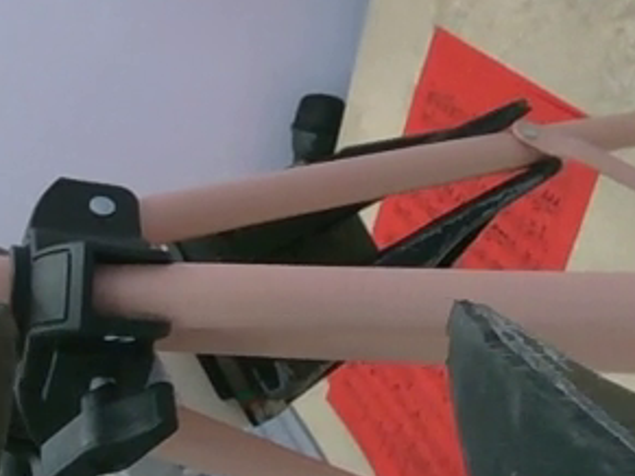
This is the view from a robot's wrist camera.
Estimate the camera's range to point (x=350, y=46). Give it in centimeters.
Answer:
Its depth is about 83.9 centimeters.
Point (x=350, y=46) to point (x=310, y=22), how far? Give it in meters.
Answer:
About 0.043 meters, straight-line.
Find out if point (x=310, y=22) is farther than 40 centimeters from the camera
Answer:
Yes
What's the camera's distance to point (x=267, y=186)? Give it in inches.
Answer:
Its depth is about 11.6 inches.
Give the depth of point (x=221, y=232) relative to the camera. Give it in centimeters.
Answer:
About 29.0 centimeters.
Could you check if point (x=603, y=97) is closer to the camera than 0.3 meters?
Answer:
No
